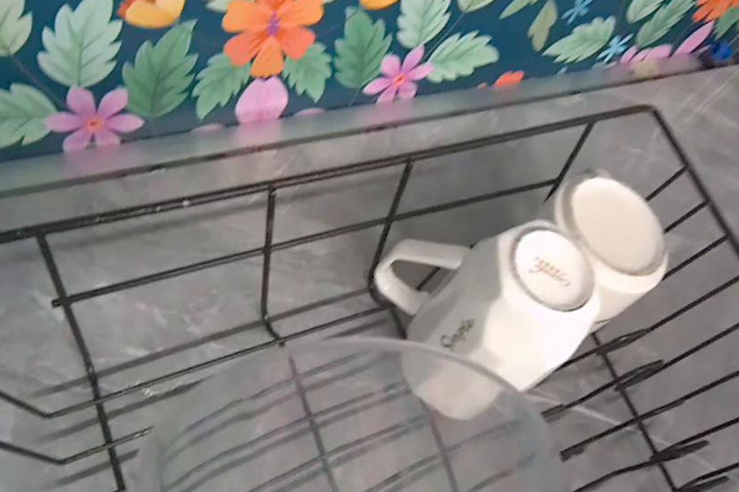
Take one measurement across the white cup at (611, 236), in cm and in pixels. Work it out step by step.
Actual span: about 8.1 cm
Endpoints: (587, 173), (636, 298)
Span in the image = sqrt((636 - 587)^2 + (298 - 173)^2) = 134 px
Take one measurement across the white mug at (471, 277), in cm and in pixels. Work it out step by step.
Actual span: about 11.9 cm
Endpoints: (397, 243), (588, 332)
Span in the image = sqrt((588 - 397)^2 + (332 - 243)^2) = 211 px
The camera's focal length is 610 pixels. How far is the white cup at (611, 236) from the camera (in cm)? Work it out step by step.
Distance = focal length * actual span / span in the image = 610 * 8.1 / 134 = 36.9 cm
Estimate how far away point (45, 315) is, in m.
0.366
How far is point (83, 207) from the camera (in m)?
0.400
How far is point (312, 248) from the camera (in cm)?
43.8
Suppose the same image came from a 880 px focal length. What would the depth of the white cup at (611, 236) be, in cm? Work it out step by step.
Distance = focal length * actual span / span in the image = 880 * 8.1 / 134 = 53.2 cm
